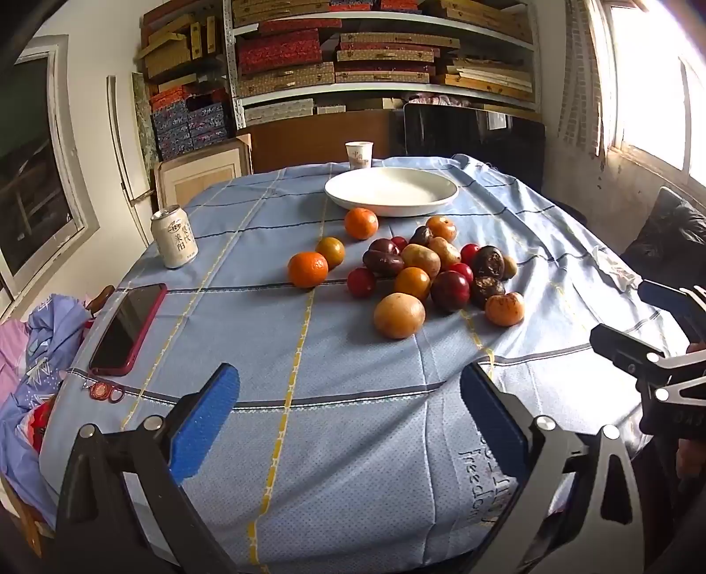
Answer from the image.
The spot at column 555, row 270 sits 30 cm from the camera.
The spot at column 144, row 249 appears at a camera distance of 130 cm.
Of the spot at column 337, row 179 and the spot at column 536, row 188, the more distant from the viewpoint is the spot at column 536, row 188.
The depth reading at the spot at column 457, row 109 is 118 cm.
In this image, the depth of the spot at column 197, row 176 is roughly 130 cm.
